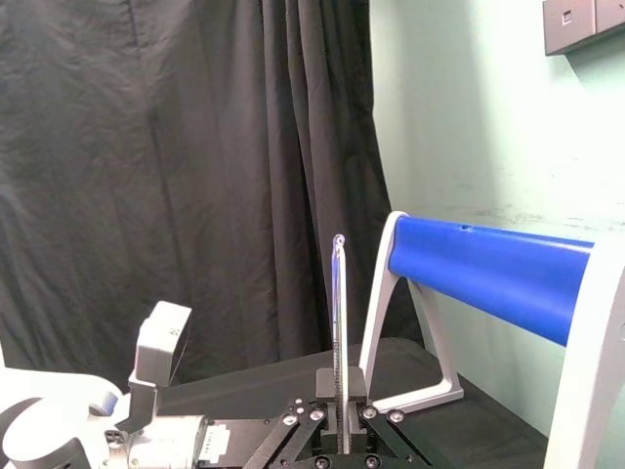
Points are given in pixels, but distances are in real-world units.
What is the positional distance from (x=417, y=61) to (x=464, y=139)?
0.293 m

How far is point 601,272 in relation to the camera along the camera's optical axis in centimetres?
22.2

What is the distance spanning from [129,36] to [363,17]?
2.243 feet

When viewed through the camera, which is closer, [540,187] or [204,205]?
[540,187]

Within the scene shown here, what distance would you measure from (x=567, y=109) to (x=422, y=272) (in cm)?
46.3

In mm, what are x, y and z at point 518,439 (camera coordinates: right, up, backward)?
(238, -235, -451)

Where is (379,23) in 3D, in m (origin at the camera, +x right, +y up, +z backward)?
(0.201, 0.692, -1.219)

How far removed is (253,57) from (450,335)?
0.966 m

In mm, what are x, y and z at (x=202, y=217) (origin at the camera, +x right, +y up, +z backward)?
(-345, 71, -1167)

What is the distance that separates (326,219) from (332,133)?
7.95 inches

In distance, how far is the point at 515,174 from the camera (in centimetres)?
78.1

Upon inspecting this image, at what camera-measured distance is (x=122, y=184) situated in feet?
3.865

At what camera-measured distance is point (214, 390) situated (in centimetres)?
64.4

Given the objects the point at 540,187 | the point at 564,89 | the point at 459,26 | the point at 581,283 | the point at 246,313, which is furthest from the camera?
the point at 246,313

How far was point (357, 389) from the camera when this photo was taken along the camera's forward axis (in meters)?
0.149

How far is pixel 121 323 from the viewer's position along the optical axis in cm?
124.5

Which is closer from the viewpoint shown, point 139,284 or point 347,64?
point 347,64

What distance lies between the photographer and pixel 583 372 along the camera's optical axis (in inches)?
8.85

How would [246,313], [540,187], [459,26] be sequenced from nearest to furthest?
1. [540,187]
2. [459,26]
3. [246,313]

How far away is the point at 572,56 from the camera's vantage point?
62.0 cm

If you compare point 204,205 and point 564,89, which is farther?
point 204,205

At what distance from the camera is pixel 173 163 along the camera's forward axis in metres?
1.154

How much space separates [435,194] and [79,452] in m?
0.977
